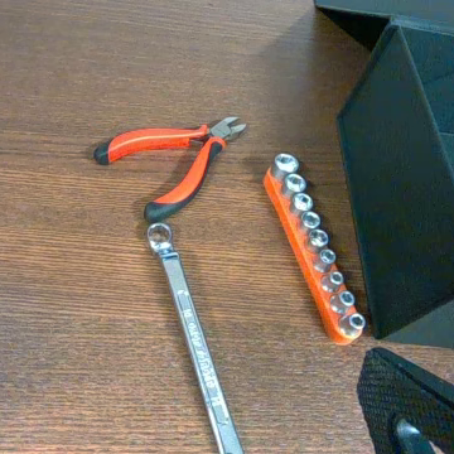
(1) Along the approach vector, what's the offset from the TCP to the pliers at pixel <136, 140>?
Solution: approx. 203 millimetres
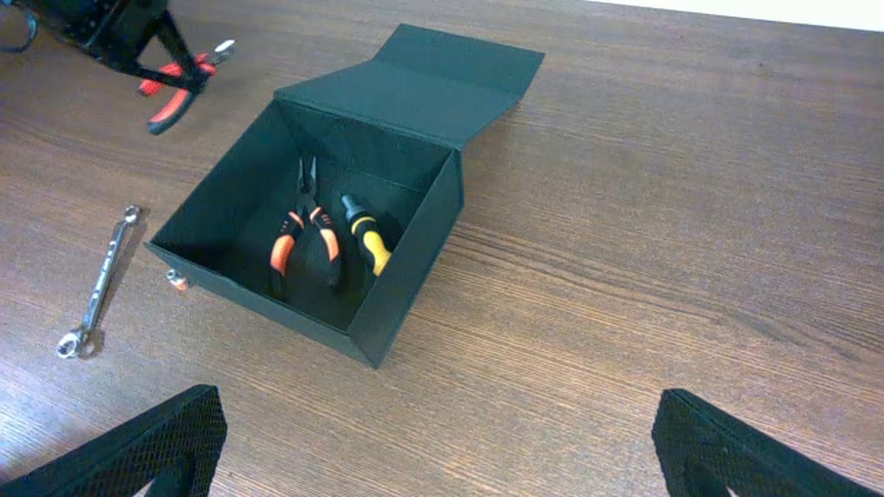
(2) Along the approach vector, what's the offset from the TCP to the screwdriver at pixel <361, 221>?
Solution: approx. 315 millimetres
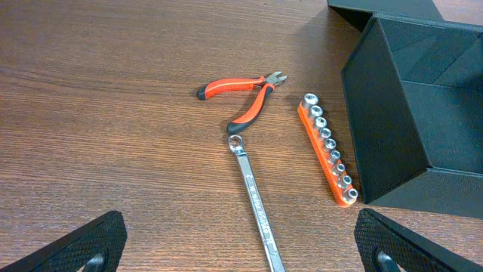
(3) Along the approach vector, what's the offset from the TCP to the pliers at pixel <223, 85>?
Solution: approx. 205 millimetres
